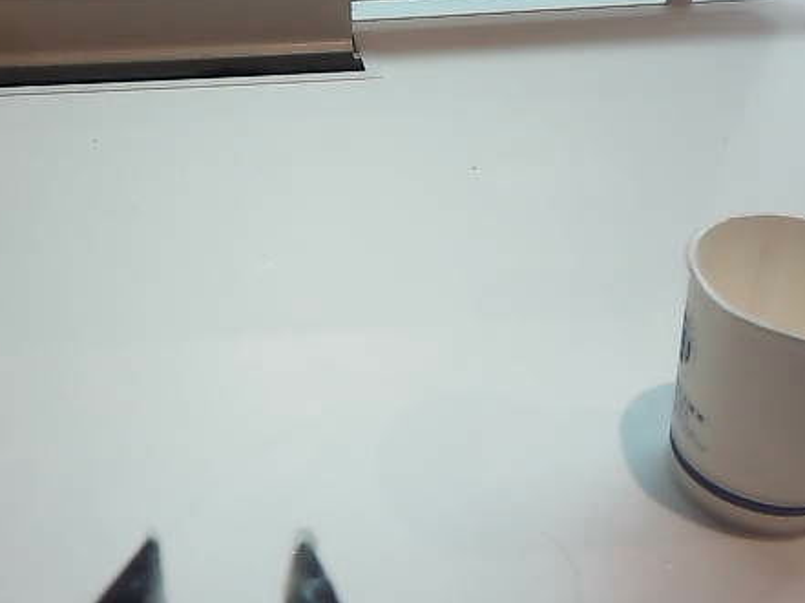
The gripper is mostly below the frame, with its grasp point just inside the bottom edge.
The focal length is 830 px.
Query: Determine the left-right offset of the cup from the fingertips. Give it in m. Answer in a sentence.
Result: With respect to the gripper tips, the lateral displacement of the cup is 0.145 meters right.
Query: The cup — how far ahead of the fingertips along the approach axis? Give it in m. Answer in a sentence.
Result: Moving straight along its axis, the tool tip reaches the level of the cup after 0.125 meters.
